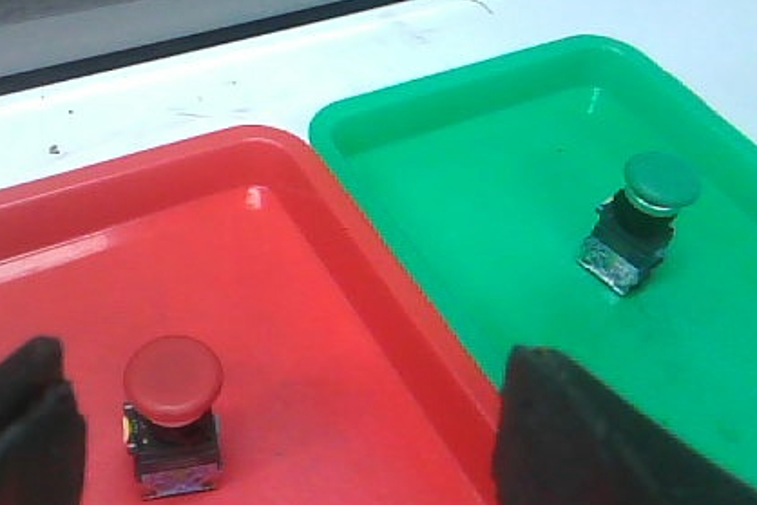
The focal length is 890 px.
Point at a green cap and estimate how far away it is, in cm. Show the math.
Pixel: (665, 185)
Edge pixels: (625, 184), (699, 184)
Span in the image = 699 − 625 = 74 px
Actual span ≈ 3.8 cm
Distance = focal length × actual span / span in the image = 890 × 3.8 / 74 = 45.7 cm
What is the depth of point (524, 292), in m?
0.49
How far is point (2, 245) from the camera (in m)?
0.47
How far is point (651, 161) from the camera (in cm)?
47.8
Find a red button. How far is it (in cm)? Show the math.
Pixel: (174, 375)
Edge pixels: (140, 412), (206, 346)
Span in the image = √((206 − 140)² + (412 − 346)²) = 93 px
Actual span ≈ 3.6 cm
Distance = focal length × actual span / span in the image = 890 × 3.6 / 93 = 34.5 cm
